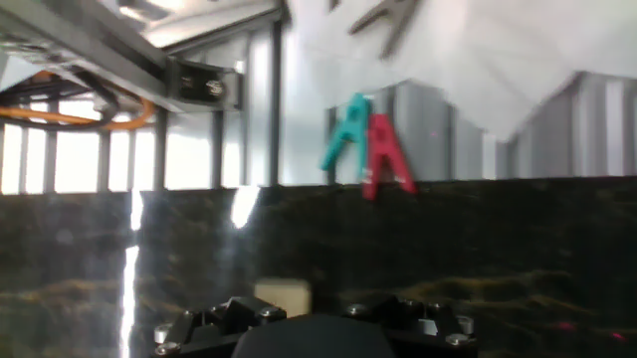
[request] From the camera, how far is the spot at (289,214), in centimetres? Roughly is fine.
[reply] 30 cm
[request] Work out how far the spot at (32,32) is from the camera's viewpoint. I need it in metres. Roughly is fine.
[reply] 0.17 m
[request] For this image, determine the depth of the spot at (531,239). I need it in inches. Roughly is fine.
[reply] 11 in
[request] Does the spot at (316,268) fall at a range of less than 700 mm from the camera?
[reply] Yep
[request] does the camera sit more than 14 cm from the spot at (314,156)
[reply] Yep
